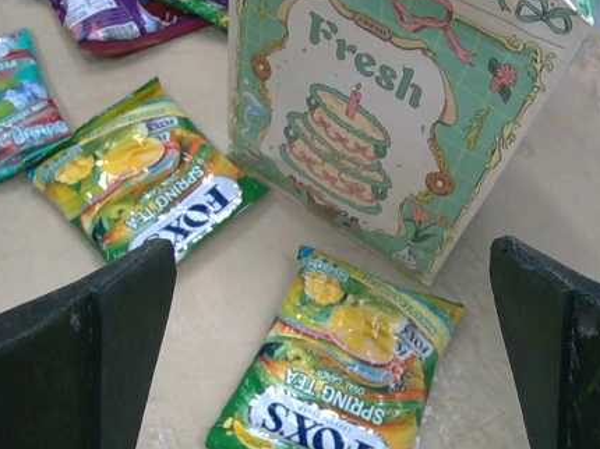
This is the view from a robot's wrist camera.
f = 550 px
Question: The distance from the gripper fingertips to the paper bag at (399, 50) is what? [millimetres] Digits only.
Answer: 190

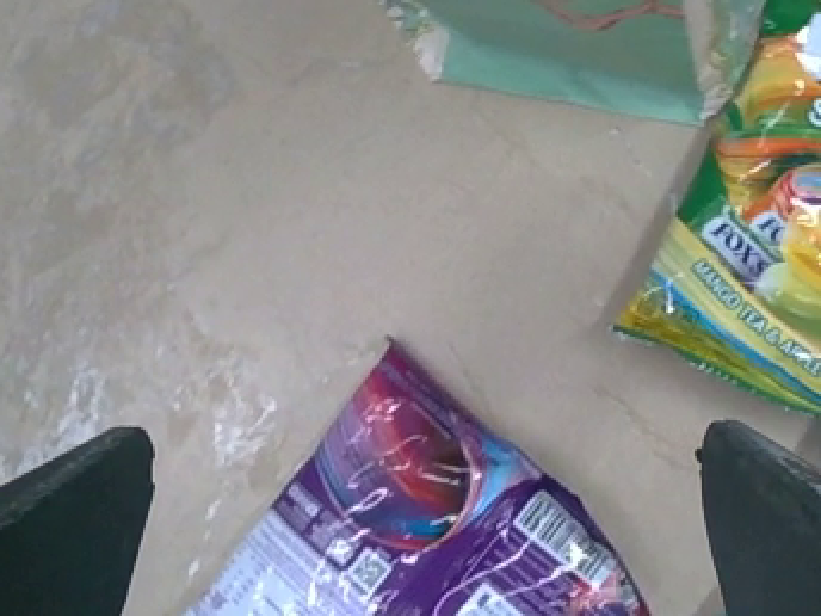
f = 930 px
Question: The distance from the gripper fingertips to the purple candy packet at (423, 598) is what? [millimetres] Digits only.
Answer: 185

